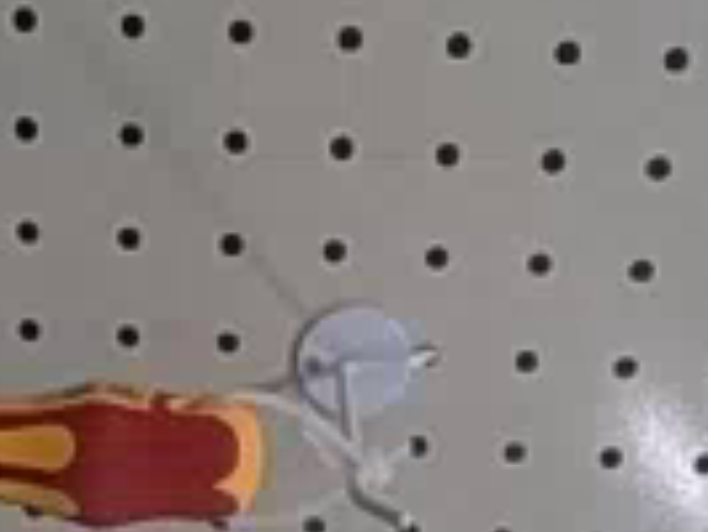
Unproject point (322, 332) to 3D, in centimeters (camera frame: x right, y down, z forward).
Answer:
(-1.0, 2.0, 33.1)

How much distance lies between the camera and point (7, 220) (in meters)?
0.323

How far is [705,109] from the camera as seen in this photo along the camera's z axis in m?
0.322

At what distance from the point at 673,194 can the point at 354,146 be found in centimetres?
8.9

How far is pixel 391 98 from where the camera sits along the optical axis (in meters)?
0.318

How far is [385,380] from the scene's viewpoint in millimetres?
335

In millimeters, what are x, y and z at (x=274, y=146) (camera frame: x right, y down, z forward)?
(-22, -32, 320)

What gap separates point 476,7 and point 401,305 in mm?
83

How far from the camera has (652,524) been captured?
35.3 centimetres

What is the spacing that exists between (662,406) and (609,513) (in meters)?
0.037

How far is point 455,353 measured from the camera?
0.337 m

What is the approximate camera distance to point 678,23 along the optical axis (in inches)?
12.45

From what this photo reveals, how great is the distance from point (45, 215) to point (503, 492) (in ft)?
0.517

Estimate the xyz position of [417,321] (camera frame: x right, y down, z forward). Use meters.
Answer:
(0.018, 0.017, 0.334)

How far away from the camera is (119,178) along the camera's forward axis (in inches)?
12.64

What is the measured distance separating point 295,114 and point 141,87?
0.042 m

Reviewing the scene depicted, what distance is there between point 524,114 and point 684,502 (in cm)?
12.9

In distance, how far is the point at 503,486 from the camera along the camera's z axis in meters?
0.348
